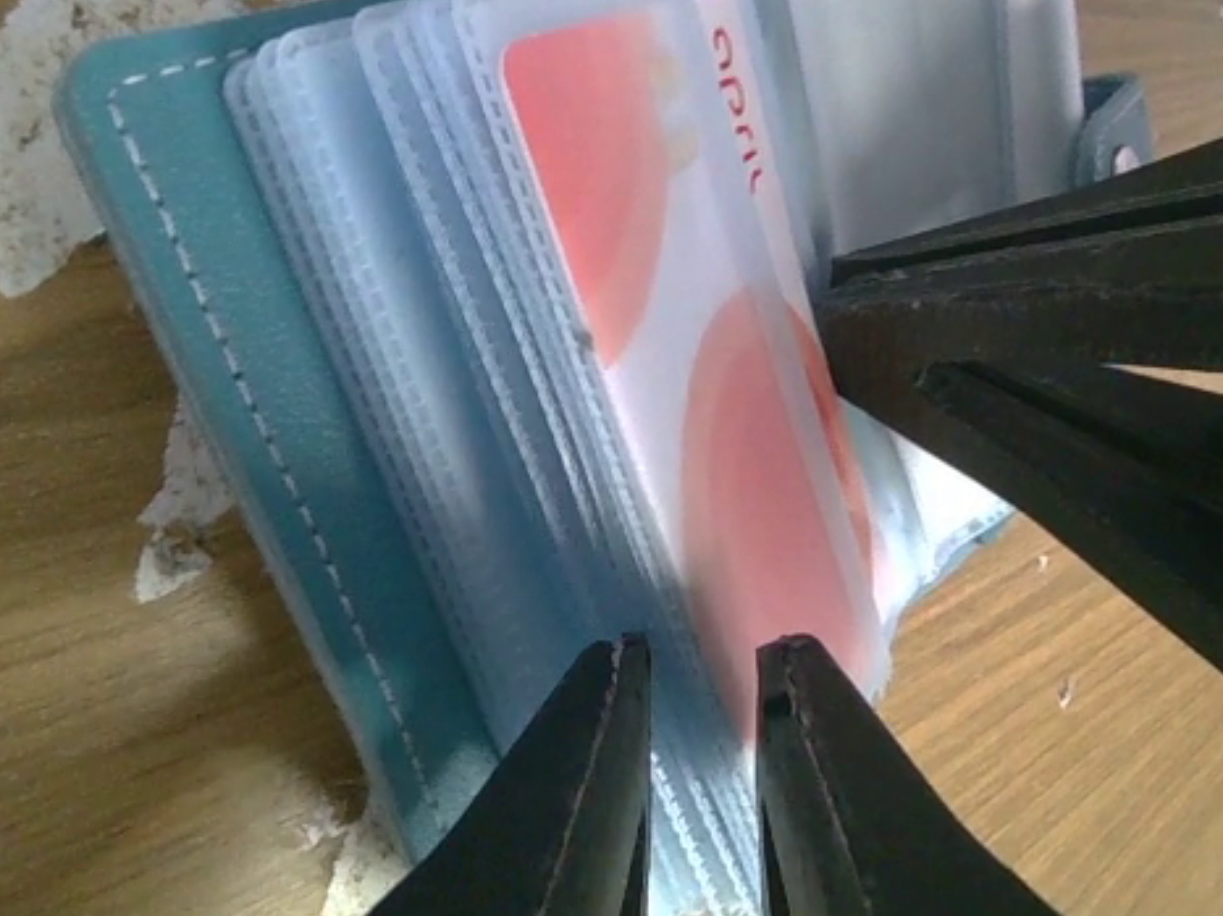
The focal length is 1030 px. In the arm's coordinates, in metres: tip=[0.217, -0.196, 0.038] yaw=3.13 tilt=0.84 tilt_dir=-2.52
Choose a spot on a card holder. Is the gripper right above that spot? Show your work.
Card holder: pixel (164, 245)
Spot straight below the gripper: (657, 685)
Error right in the picture ≈ -0.040 m
Error up in the picture ≈ 0.042 m
Picture right, in the arm's axes = (cos(yaw), sin(yaw)) = (cos(3.13), sin(3.13)) = (-1.000, 0.012)
Picture up, in the arm's axes = (-sin(yaw), cos(yaw)) = (-0.012, -1.000)
Move = error right × picture right + error up × picture up = -0.040 × (-1.000, 0.012) + 0.042 × (-0.012, -1.000) = (0.039, -0.042) m
Target = tip + move = (0.217, -0.196) + (0.039, -0.042) = (0.256, -0.238) m
Distance to move = √(0.039² + (-0.042)²) = 0.057 m
Lined up (within 0.02 m)? 0.057 ≥ 0.02, so no
